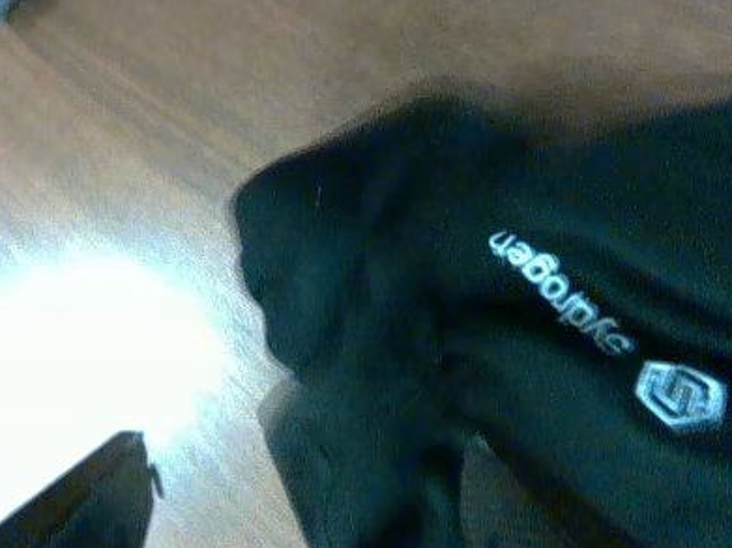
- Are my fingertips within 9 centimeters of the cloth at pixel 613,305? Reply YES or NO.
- NO.
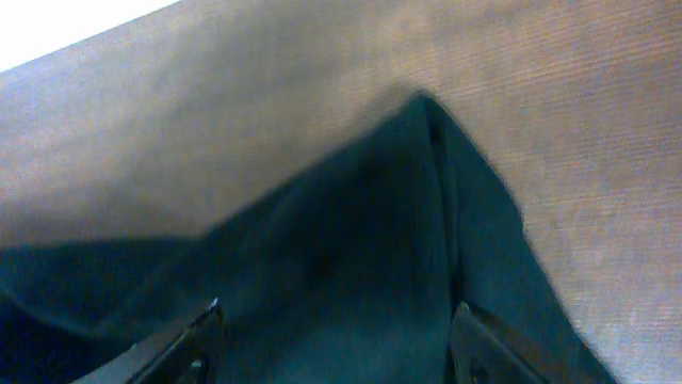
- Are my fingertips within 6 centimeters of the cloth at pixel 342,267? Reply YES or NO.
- NO.
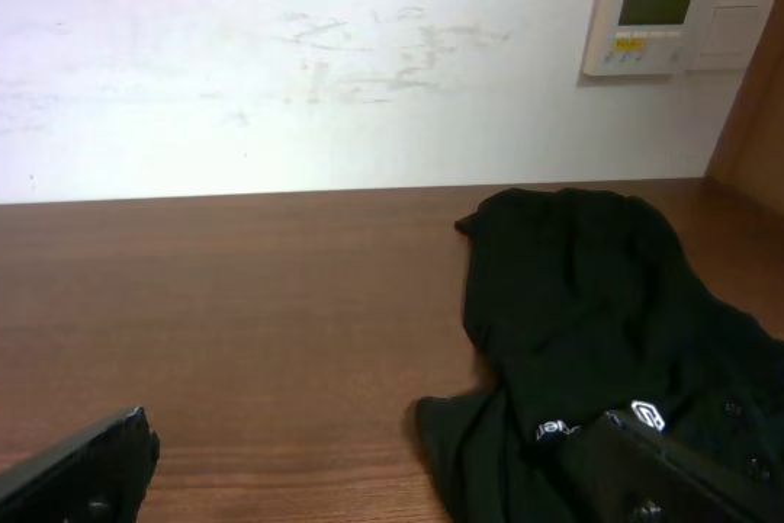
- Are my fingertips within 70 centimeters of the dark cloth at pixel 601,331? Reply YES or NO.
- YES.
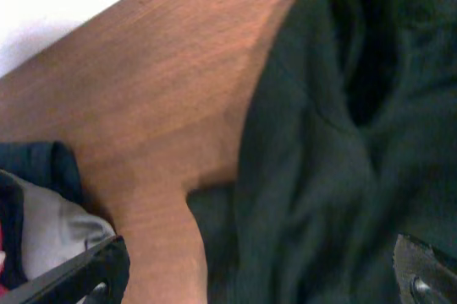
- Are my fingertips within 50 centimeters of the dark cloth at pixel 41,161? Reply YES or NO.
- YES.
